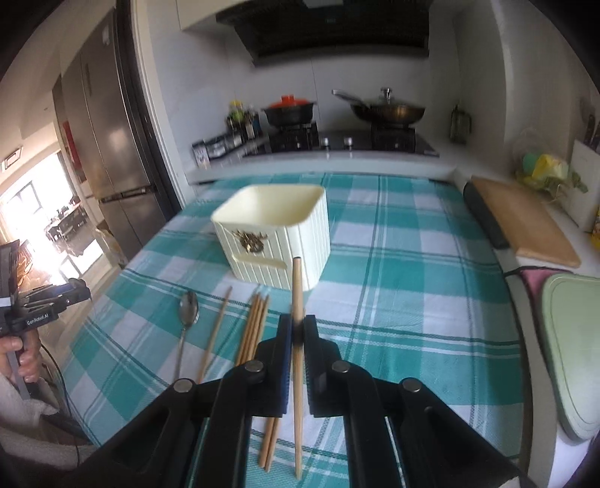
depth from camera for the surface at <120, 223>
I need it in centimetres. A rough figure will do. 122 centimetres
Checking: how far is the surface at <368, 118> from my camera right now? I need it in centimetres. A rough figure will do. 75 centimetres
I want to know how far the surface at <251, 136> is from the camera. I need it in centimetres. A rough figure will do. 115 centimetres
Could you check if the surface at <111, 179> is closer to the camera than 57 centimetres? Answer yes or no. no
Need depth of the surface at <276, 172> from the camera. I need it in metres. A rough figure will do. 0.77 metres
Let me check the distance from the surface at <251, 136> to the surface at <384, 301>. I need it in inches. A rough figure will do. 46 inches
